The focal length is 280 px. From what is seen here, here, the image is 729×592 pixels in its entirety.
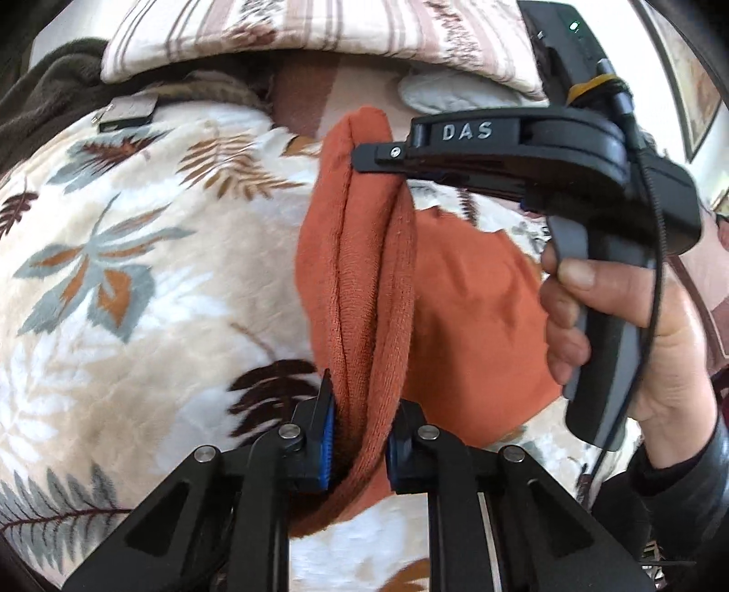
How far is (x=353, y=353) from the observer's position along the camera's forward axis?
0.11 meters

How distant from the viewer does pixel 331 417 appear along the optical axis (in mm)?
92

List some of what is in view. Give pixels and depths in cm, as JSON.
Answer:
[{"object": "leaf-patterned blanket", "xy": [137, 255], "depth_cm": 16.6}, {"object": "orange knit garment", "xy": [465, 310], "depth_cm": 27.4}]

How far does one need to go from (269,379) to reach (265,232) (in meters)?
0.14

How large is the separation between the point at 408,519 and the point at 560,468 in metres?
0.22

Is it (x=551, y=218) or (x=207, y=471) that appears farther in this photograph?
(x=551, y=218)

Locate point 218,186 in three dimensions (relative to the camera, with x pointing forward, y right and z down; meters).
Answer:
(0.239, -0.141, -0.119)

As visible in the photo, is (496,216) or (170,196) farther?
(496,216)

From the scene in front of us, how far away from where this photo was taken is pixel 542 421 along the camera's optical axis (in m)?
0.25

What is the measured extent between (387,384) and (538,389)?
273mm

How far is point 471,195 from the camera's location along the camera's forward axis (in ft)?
1.77

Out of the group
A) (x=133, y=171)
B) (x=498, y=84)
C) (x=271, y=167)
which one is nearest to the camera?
(x=133, y=171)

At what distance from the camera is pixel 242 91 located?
0.33 meters

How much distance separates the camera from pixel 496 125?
6.8 centimetres

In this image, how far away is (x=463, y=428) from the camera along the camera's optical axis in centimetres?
20.4

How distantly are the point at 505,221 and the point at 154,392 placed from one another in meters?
0.65

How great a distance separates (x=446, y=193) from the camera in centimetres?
47.2

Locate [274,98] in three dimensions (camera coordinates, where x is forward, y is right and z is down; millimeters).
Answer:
(381, -149, -363)
